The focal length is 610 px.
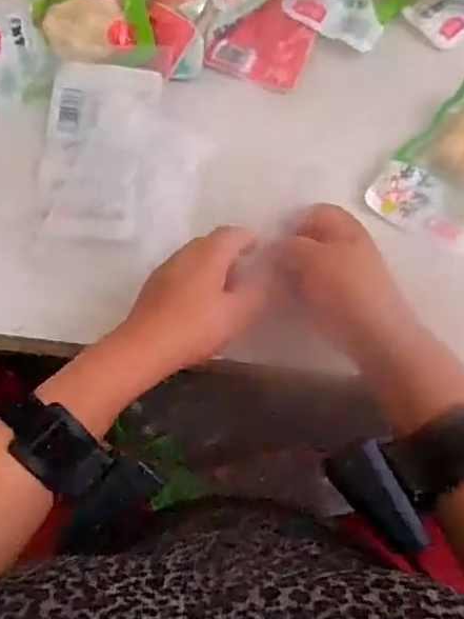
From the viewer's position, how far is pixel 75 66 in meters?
0.49

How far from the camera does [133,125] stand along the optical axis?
18.75 inches

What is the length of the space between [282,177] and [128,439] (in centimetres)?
23.6

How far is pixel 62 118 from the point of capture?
48.1cm

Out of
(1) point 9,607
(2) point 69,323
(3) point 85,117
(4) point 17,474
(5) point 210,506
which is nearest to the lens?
(1) point 9,607

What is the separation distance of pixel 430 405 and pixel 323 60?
0.30 m

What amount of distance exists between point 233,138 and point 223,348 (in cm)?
19.3

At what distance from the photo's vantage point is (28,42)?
0.51 metres

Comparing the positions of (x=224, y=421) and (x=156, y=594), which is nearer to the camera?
(x=156, y=594)

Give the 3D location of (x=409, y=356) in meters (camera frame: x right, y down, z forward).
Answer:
(0.102, 0.028, 0.350)

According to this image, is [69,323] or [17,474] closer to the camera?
[17,474]

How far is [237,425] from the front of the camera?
35.9 centimetres

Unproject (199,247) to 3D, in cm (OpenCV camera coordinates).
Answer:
(-2.1, -3.7, 38.7)

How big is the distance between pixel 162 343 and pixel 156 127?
20.1cm

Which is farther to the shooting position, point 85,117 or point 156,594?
point 85,117

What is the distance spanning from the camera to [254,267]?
38.4 centimetres

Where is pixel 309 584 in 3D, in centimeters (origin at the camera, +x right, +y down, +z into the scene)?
(3.0, 10.7, 22.8)

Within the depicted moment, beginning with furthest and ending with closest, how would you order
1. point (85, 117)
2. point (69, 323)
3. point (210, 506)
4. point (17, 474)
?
point (85, 117) > point (69, 323) > point (210, 506) > point (17, 474)

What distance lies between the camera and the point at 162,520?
340mm

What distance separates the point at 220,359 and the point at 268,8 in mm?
305

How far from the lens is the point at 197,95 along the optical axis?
1.604ft

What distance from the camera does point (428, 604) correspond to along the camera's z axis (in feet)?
0.70

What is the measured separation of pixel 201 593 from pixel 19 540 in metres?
0.13
